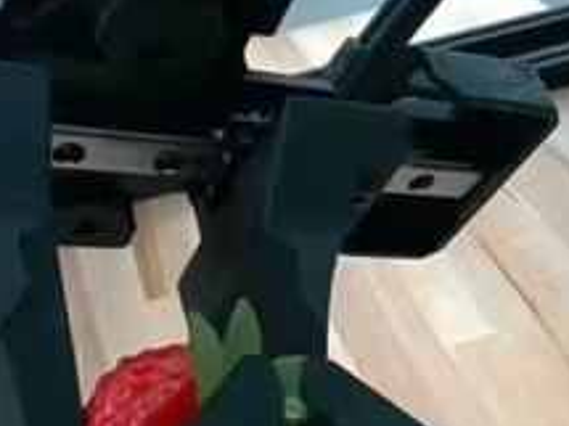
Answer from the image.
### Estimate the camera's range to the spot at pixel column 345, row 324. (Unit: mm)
Estimated at 431 millimeters.

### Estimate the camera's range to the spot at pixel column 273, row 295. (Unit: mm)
Estimated at 144 millimeters.

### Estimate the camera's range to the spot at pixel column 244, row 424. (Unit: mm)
Estimated at 84 millimeters.

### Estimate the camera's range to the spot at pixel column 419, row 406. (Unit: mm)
Estimated at 386 millimeters.

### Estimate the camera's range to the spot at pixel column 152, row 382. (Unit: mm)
Estimated at 119 millimeters.

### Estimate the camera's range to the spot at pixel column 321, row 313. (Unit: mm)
Estimated at 146 millimeters.

